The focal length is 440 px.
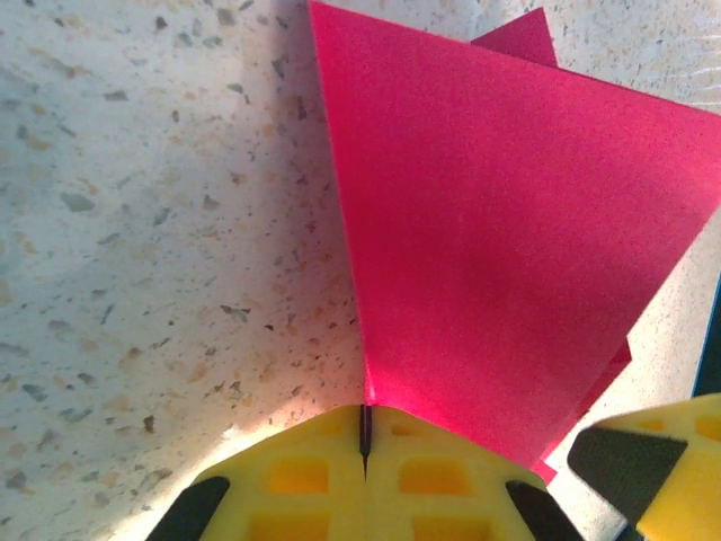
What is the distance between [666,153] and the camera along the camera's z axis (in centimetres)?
7.0

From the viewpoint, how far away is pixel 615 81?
0.190 meters

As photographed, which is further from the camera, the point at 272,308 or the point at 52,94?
the point at 272,308

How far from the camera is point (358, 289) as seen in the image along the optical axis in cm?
10.7

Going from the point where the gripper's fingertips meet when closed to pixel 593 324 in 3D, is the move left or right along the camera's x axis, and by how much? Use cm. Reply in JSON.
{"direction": "right", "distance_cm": 4.5}

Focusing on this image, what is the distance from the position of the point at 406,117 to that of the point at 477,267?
1.32 inches

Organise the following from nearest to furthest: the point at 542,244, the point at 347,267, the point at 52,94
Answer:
the point at 52,94 → the point at 542,244 → the point at 347,267

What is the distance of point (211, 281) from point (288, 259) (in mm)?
18

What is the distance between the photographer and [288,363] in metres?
0.101

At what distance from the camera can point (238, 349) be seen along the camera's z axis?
0.092 m

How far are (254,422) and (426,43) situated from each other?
0.085 m

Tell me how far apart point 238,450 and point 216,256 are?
0.044 meters

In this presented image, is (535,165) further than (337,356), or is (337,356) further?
(337,356)

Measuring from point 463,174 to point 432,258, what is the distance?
0.064ft

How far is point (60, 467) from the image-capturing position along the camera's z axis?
0.073 metres

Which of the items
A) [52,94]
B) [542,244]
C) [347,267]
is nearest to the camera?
[52,94]

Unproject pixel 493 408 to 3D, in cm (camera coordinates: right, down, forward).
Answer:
(3.2, 3.3, 10.5)

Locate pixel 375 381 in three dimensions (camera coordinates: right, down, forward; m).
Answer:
(0.004, 0.029, 0.115)

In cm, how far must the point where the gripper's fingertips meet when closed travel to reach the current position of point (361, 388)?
2.7

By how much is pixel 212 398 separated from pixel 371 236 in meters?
0.048

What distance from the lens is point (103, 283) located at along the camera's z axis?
72 millimetres

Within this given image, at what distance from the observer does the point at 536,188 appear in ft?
0.263

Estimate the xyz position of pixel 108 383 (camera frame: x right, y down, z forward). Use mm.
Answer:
(-44, 20, 76)

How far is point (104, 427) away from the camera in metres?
0.077

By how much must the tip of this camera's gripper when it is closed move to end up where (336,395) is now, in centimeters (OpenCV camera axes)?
(-0.8, -0.2, 2.1)

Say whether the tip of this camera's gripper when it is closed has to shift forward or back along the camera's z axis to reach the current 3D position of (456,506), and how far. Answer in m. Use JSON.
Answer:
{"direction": "back", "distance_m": 0.036}
